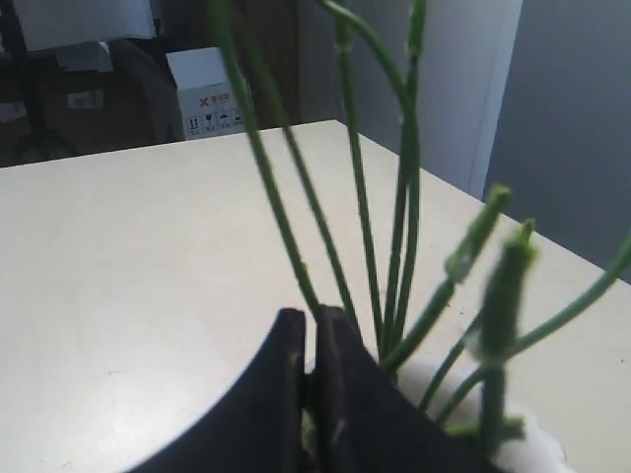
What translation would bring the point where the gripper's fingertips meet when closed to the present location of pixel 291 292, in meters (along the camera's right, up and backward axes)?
(-0.017, -0.028, -0.258)

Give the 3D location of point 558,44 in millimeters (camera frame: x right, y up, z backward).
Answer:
(357, 250, -719)

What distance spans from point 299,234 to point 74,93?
4.537 ft

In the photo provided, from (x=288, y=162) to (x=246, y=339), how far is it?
0.294 metres

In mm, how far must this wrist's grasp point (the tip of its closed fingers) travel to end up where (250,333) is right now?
227

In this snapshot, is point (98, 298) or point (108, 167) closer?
point (98, 298)

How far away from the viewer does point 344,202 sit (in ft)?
1.658

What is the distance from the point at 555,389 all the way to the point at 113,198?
16.46 inches

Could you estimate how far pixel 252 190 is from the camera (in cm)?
52.1

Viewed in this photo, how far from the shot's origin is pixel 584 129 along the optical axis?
0.702 m

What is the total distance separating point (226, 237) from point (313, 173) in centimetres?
16.1

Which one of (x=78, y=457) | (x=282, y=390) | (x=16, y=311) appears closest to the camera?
(x=282, y=390)

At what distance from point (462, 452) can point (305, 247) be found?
368 millimetres

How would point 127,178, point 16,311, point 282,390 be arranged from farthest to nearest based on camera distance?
point 127,178
point 16,311
point 282,390

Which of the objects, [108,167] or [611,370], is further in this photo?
[108,167]

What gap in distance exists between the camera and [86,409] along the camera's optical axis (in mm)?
278

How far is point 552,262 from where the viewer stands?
1.413 feet

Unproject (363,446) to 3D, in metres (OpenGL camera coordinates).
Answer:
(0.006, -0.030, -0.064)

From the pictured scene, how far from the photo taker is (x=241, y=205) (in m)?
0.493

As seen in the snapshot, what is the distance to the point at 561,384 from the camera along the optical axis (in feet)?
1.011

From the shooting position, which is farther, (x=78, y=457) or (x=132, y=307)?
(x=132, y=307)

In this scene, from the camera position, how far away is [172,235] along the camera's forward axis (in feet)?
1.441

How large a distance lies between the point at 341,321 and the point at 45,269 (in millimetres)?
359

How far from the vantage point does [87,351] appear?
0.316 metres

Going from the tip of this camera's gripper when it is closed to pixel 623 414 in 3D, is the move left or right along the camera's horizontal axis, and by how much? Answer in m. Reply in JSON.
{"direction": "right", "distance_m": 0.185}

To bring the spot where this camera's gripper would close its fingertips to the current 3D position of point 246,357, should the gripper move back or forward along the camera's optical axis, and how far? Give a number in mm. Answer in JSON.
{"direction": "forward", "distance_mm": 199}

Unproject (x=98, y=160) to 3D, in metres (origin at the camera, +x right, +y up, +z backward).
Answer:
(-0.251, 0.064, -0.568)
